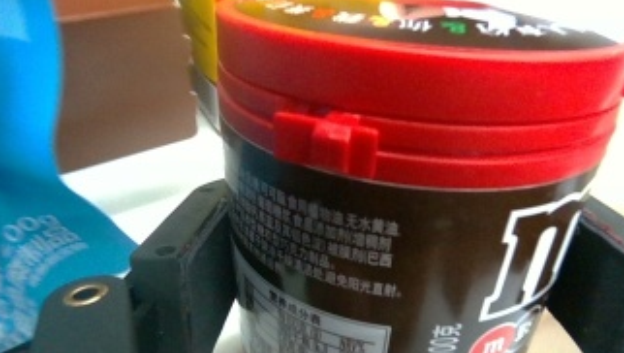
Question: Measure how far point 204,96 and point 316,340 are from each other.
(A) 3 cm (B) 6 cm (C) 12 cm
Answer: C

Question: please estimate depth for point 175,138
(A) 16 cm (B) 9 cm (C) 3 cm (D) 5 cm
Answer: A

Question: What's the distance from my viewpoint to point 326,233?
(A) 11 cm (B) 5 cm (C) 3 cm
Answer: B

Question: Which one is deeper in the image, point 2,113 or point 62,103?
(A) point 62,103 (B) point 2,113
Answer: A

Question: Which is closer: point 316,340, point 212,148?
(A) point 212,148 (B) point 316,340
Answer: B

Question: what is distance of point 204,96 to the camera
(A) 7 cm (B) 16 cm (C) 10 cm
Answer: B

Question: Measure how far point 212,148 and point 62,103 are from each other.
(A) 25 cm (B) 14 cm (C) 8 cm (D) 5 cm
Answer: D

Question: Measure point 2,113 to point 175,138, straight line.
(A) 18 cm (B) 4 cm (C) 9 cm (D) 2 cm
Answer: C

